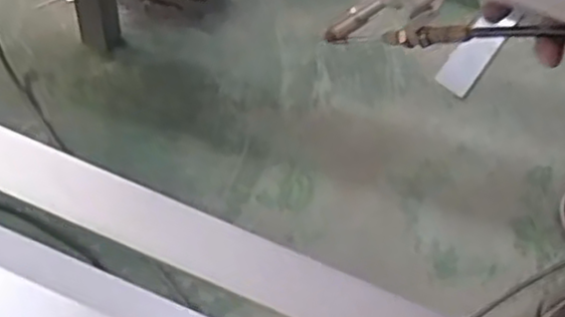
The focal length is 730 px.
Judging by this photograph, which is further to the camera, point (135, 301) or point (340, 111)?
point (340, 111)

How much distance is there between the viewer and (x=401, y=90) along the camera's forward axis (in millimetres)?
1228

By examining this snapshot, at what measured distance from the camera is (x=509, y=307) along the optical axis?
1.08 metres

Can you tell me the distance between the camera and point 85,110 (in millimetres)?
1191

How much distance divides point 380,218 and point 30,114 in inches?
22.82

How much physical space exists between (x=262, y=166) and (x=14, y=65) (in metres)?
0.45

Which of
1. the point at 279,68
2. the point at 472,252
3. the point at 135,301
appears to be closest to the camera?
the point at 135,301

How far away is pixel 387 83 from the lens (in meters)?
1.23

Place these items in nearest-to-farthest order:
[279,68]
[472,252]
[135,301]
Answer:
[135,301], [472,252], [279,68]

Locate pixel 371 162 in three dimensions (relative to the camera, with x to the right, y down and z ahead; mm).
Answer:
(146, 5, 1187)

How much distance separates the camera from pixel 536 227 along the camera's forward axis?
1141 mm

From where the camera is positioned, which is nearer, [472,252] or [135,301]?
[135,301]

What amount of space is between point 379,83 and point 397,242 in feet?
0.92

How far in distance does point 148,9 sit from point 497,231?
69.3 cm

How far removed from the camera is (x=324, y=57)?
124.4cm

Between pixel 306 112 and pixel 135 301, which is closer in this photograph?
pixel 135 301

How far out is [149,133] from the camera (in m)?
1.18

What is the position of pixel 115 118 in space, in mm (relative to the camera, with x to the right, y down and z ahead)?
(-266, -65, 1191)

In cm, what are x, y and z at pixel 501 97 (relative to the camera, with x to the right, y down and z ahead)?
(36.7, -10.2, 119.5)

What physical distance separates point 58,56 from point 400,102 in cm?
58.1

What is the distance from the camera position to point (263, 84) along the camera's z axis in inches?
48.49

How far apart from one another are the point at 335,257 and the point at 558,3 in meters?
0.70

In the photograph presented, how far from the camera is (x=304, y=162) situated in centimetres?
118.9
